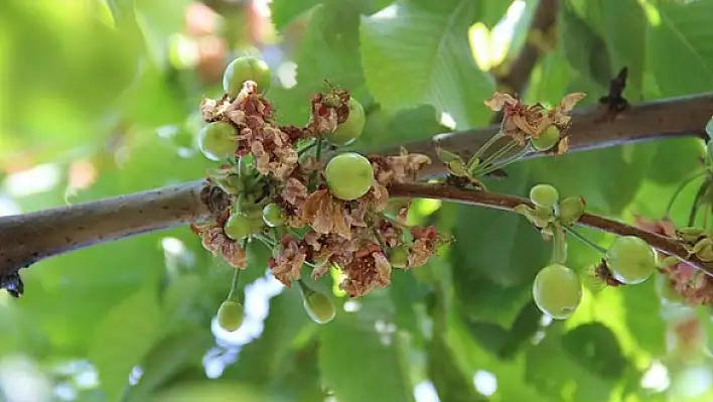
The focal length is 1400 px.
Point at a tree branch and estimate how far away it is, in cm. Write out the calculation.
Pixel: (516, 202)
Edge pixels: (392, 186), (712, 265)
Size in pixels = √((712 − 392)² + (265 − 186)²) = 330 px
Real size ≈ 7.5 cm
Distance from the camera = focal length × real size / size in pixels = 1400 × 7.5 / 330 = 31.8 cm
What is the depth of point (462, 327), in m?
0.490
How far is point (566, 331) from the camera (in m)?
0.484
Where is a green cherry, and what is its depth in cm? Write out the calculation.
Pixel: (557, 291)
Edge pixels: (551, 264), (563, 318)
Size in pixels = √((563 − 551)² + (318 − 264)²) = 55 px
Real size ≈ 1.3 cm
Distance from the camera = focal length × real size / size in pixels = 1400 × 1.3 / 55 = 33.1 cm
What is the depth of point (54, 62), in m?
0.316
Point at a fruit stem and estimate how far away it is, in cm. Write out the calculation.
Pixel: (236, 279)
Edge pixels: (232, 300), (246, 238)
Size in pixels = √((246 − 232)² + (300 − 238)²) = 64 px
Real size ≈ 1.6 cm
Distance from the camera = focal length × real size / size in pixels = 1400 × 1.6 / 64 = 35.0 cm
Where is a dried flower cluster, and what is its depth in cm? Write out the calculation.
Pixel: (309, 196)
Edge pixels: (200, 108), (414, 267)
Size in pixels = √((414 − 200)² + (267 − 108)²) = 267 px
Real size ≈ 6.1 cm
Distance from the camera = focal length × real size / size in pixels = 1400 × 6.1 / 267 = 32.0 cm
